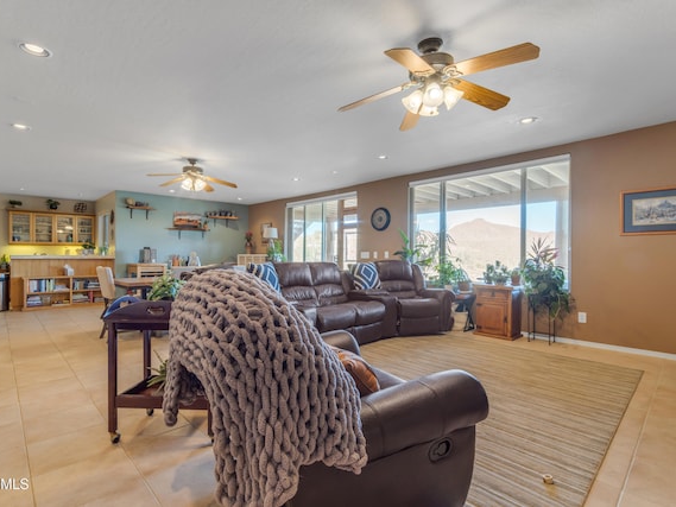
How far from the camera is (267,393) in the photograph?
77 centimetres

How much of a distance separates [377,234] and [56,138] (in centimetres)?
503

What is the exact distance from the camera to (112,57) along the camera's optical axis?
8.02 ft

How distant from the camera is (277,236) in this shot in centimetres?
883

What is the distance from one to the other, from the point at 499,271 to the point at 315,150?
306 centimetres

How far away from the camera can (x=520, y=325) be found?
15.9ft

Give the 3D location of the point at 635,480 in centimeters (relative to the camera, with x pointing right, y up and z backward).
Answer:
(145, -111, -176)

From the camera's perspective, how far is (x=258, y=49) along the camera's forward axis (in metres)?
2.39

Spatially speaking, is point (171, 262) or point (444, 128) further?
point (171, 262)

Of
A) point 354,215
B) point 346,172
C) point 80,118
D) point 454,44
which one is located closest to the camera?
point 454,44

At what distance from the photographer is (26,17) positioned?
2.01 meters

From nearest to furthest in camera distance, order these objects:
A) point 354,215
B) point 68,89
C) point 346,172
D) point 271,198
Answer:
point 68,89 < point 346,172 < point 354,215 < point 271,198

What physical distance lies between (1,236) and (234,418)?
10.6 m

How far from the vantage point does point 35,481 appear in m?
1.59

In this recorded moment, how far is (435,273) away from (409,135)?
8.69ft

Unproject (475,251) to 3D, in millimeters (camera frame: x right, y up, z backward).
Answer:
(2161, 38, -5547)

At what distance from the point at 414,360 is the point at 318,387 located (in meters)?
2.96

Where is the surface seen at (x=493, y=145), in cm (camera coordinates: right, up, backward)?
(201, 140, -458)

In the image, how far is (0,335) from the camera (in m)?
4.35

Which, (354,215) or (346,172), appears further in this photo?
(354,215)

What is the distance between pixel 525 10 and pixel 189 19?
6.55 ft

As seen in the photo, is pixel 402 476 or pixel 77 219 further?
pixel 77 219

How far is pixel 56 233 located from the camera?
8608 millimetres
